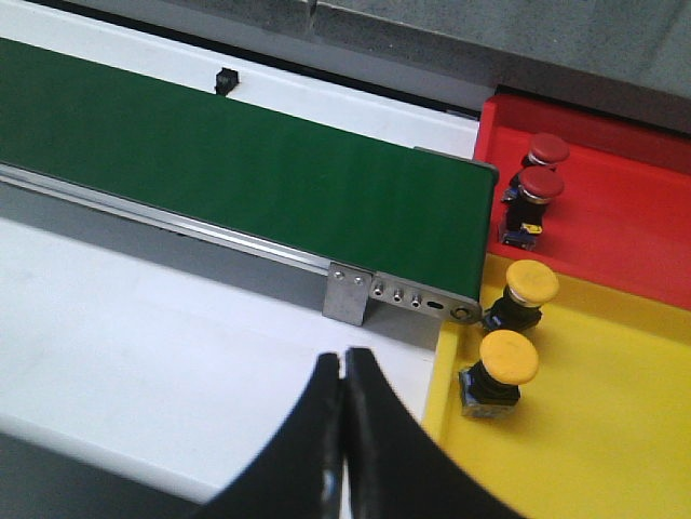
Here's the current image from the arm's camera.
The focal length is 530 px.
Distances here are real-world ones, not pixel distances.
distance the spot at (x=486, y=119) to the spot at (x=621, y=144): 16.0 centimetres
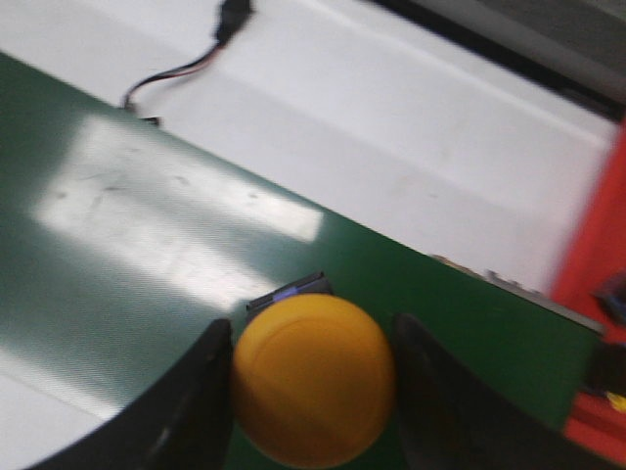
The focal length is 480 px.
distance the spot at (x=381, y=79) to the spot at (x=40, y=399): 32.1 centimetres
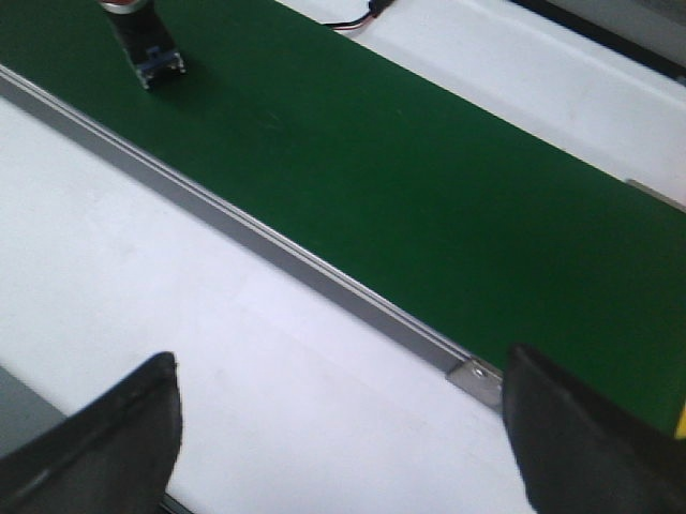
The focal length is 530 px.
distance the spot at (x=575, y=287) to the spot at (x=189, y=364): 24.8 centimetres
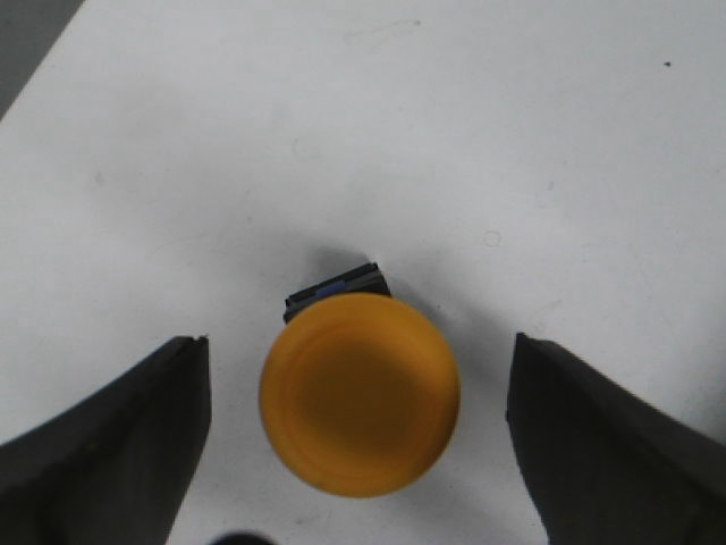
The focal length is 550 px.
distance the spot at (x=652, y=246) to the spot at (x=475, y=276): 5.9 centimetres
